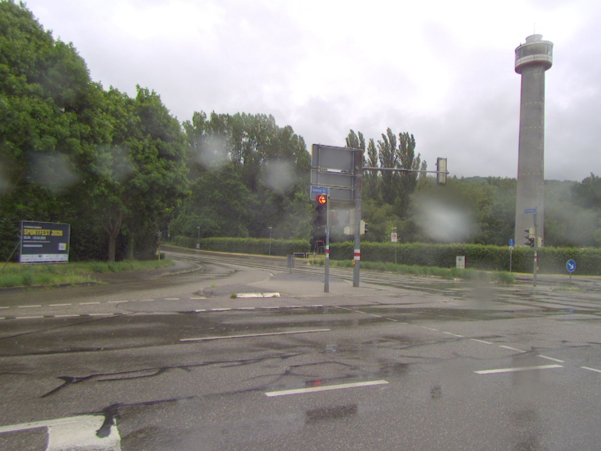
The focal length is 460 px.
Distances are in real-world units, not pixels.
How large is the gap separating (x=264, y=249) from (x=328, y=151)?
5638 cm

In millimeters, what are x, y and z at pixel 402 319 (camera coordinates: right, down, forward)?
(2239, 1993, 10109)

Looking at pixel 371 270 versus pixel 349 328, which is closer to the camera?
pixel 349 328

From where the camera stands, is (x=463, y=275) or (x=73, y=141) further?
(x=463, y=275)

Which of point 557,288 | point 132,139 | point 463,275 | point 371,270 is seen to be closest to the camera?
point 557,288

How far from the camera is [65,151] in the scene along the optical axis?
2061cm

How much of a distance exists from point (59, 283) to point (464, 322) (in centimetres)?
1409

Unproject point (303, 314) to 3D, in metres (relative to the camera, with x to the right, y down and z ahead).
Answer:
(0.07, 1.93, 10.32)

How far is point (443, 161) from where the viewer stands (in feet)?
76.8

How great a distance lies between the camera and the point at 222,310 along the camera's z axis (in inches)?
434

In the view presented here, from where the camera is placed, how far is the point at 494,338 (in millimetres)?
7958

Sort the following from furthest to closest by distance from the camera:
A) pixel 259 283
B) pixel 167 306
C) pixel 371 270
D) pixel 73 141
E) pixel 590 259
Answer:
pixel 590 259 > pixel 371 270 > pixel 73 141 > pixel 259 283 > pixel 167 306

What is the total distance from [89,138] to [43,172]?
3671 millimetres

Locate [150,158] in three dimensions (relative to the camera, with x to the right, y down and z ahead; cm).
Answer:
(-917, -394, 2836)

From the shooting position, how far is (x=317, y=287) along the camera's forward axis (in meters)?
17.5

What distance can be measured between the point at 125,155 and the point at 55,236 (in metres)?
5.96

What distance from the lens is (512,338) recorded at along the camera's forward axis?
8325mm

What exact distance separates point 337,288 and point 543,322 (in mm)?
8090

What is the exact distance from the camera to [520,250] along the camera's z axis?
48.1 m

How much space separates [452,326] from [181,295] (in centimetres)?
749

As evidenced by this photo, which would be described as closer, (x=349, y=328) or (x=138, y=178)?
(x=349, y=328)

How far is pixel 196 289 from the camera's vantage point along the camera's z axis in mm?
14475

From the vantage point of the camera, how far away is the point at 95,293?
1344 cm
